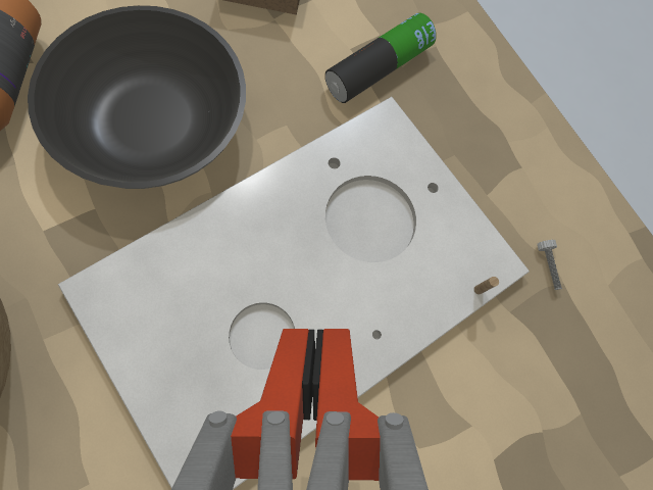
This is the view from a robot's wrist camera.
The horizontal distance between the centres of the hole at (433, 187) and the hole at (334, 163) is 6 cm.
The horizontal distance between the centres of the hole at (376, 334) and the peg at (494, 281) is 6 cm.
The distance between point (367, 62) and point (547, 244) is 14 cm.
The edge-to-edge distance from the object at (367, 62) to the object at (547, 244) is 13 cm.
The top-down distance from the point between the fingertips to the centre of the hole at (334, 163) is 11 cm.
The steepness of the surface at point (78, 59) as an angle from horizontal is 56°.
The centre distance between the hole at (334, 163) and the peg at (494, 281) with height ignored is 10 cm.
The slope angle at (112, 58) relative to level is 43°.
